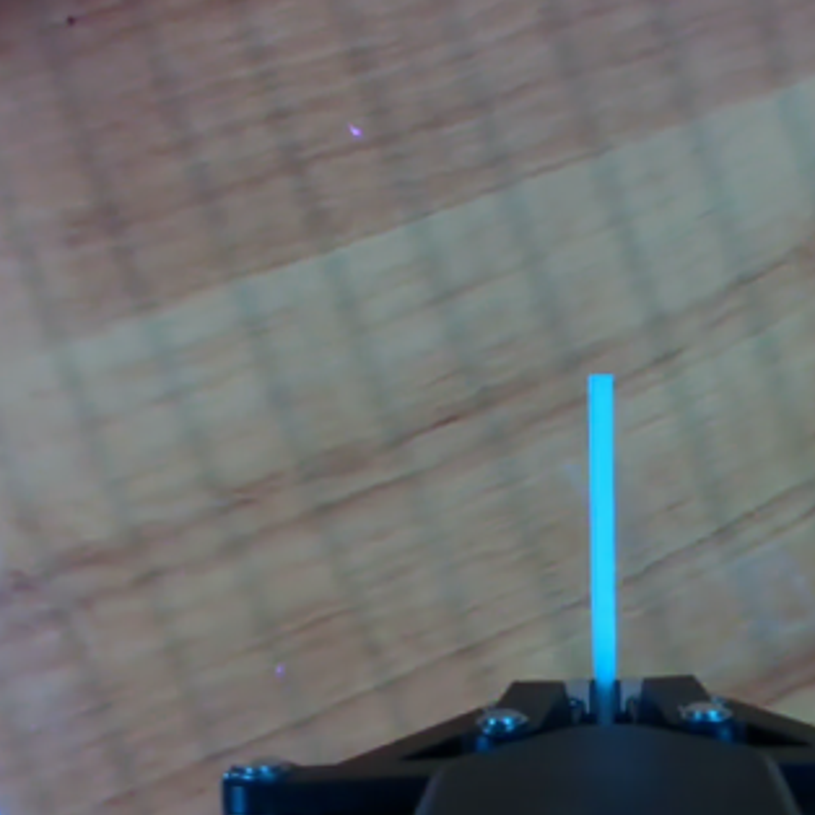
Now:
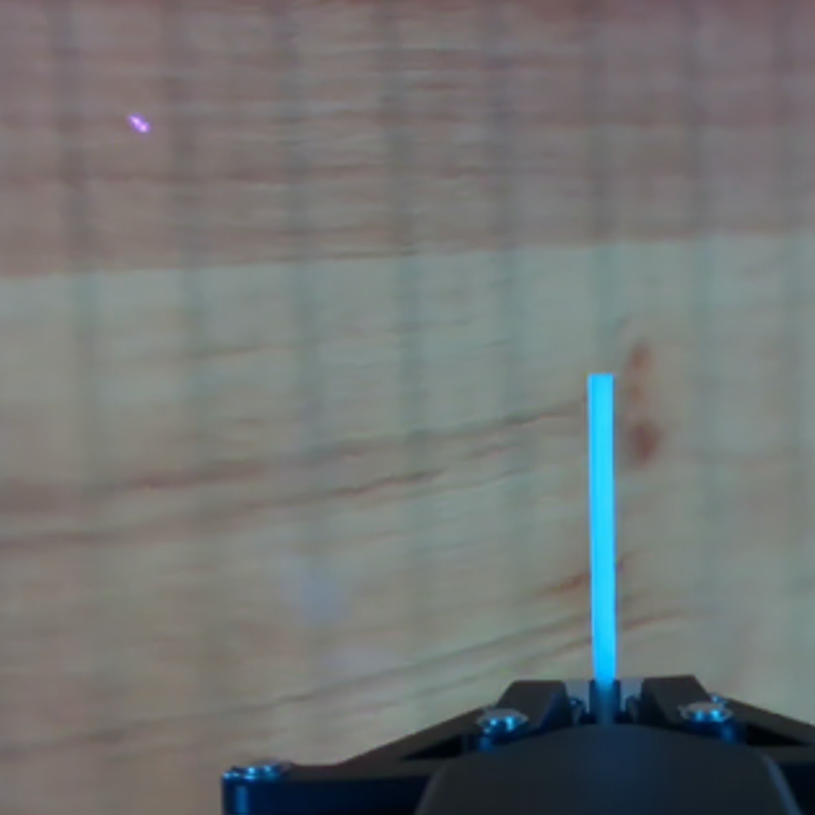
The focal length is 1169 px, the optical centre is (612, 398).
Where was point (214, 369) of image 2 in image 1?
[460, 307]
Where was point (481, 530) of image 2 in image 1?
[739, 394]
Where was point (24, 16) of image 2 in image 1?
[217, 38]
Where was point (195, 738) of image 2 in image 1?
[534, 638]
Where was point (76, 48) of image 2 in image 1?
[267, 52]
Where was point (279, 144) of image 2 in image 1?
[460, 83]
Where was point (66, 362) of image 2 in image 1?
[336, 333]
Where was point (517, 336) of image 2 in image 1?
[725, 199]
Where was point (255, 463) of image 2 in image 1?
[518, 382]
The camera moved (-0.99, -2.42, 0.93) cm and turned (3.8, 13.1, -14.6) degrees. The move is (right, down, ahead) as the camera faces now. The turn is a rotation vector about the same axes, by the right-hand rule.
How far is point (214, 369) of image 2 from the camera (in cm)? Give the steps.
Match in image 1: (460, 307)
Lens distortion: small
Without the rotation = (460, 307) rotated by (-3.8, -13.1, 14.6) degrees = (199, 309)
Shift in y = 309 - 369 = -60 px
Pixels from centre = 309 - 398 = -89 px
Depth = (focal length · move down - pixels from centre · move ahead) / shift = (1169 · (-2.42) - (-89) · 0.93) / (-60) = (-2828.98 - (-82.77)) / (-60) = -2746.21 / (-60) = 45.8 cm
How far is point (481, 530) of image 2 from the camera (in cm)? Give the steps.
Match in image 1: (739, 394)
Lens distortion: small
Without the rotation = (739, 394) rotated by (-3.8, -13.1, 14.6) degrees = (460, 469)
Shift in y = 469 - 530 = -61 px
Pixels from centre = 469 - 398 = 71 px
Depth = (focal length · move down - pixels from centre · move ahead) / shift = (1169 · (-2.42) - 71 · 0.93) / (-61) = (-2828.98 - 66.03) / (-61) = -2895.01 / (-61) = 47.5 cm
